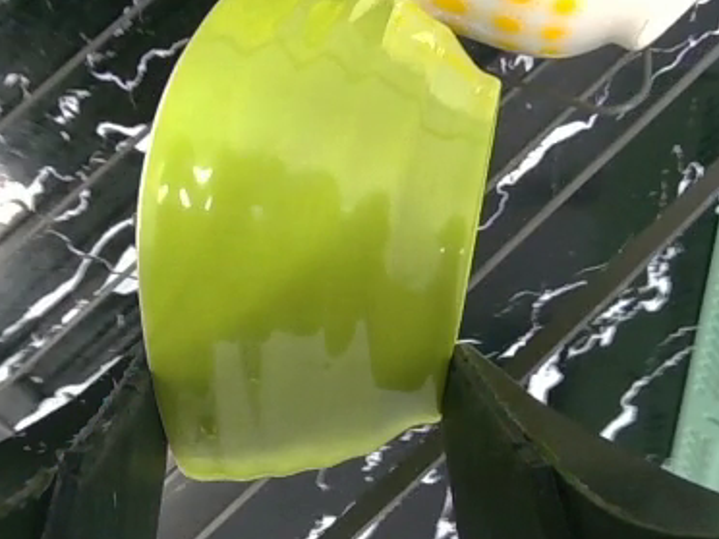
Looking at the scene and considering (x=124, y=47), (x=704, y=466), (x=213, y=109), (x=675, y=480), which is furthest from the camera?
(x=704, y=466)

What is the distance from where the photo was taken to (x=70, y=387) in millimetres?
274

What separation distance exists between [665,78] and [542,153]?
68 mm

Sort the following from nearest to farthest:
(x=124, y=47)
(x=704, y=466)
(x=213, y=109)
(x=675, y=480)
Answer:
(x=675, y=480) < (x=213, y=109) < (x=124, y=47) < (x=704, y=466)

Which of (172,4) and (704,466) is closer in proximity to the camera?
(172,4)

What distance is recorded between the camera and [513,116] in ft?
1.023

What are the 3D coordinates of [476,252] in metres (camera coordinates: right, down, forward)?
(0.049, -0.007, 0.323)

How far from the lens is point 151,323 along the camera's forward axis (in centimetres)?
11.7

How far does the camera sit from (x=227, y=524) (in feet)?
1.027

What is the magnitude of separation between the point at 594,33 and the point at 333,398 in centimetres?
14.1

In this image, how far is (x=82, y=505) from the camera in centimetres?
8.4

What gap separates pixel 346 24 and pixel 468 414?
66 mm

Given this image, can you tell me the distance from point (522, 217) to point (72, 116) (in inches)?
7.31

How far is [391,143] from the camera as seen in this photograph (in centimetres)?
11.6

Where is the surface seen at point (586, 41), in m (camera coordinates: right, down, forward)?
(0.065, -0.065, 0.218)

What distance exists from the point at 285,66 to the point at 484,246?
0.219m

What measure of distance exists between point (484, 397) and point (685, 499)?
4.2 centimetres

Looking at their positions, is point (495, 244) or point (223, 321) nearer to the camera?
point (223, 321)

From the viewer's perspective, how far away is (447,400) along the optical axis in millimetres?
143

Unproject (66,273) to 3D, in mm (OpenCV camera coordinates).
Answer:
(-104, 1, 263)

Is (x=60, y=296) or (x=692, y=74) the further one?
(x=692, y=74)

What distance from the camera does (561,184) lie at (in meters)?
0.330

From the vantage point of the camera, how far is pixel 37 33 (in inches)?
9.44
